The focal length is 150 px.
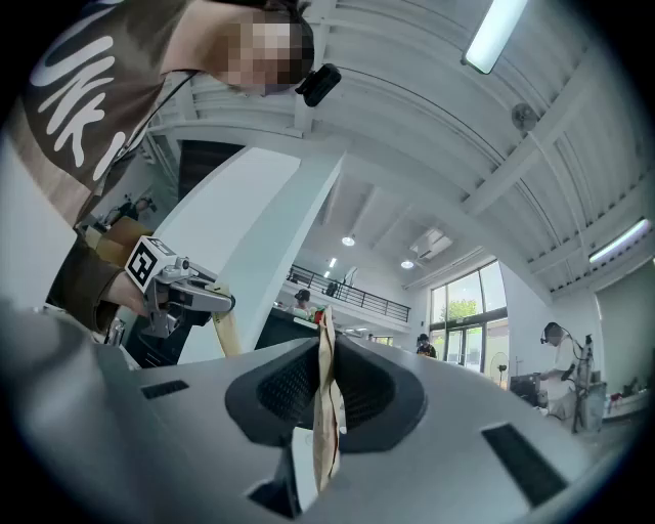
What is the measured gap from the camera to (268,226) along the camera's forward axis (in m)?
0.782

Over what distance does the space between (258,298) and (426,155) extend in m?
2.053

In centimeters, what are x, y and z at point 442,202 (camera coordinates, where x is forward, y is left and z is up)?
(144.2, -129.1, 64.7)

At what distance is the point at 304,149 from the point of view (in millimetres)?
1481

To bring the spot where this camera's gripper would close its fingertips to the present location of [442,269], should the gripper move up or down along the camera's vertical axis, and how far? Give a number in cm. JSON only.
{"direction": "down", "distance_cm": 34.7}

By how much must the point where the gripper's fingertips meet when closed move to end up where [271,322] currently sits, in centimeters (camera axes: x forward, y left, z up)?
(76.0, 32.9, -32.8)

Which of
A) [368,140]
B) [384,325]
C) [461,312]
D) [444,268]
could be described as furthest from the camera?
[384,325]

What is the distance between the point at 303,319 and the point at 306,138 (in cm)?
173.5

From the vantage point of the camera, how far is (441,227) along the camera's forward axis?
4.972m

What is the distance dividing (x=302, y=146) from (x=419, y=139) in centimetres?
125.4

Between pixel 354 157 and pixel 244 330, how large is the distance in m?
1.699

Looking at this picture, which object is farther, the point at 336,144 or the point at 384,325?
the point at 384,325

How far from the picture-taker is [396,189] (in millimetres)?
1544

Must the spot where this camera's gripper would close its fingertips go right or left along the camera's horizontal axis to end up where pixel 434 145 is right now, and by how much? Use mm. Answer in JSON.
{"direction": "right", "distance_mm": 1144}

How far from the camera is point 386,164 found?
4.693 ft

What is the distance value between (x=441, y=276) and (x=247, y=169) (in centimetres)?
735.1

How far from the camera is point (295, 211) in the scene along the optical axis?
0.858 meters

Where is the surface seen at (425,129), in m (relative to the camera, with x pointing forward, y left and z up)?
(1.129, -0.988, 1.319)

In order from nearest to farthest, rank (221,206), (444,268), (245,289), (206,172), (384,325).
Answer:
1. (245,289)
2. (221,206)
3. (206,172)
4. (444,268)
5. (384,325)

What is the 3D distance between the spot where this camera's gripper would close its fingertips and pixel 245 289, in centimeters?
63.7

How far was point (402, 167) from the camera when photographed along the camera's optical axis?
57.04 inches

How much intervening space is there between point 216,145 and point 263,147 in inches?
42.52

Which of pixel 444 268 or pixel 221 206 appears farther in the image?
pixel 444 268

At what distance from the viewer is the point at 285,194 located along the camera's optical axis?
35.50 inches

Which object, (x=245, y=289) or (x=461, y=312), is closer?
(x=245, y=289)

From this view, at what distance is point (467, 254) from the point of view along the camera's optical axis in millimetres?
4308

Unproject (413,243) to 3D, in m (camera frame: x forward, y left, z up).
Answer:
(6.183, -3.751, 0.726)
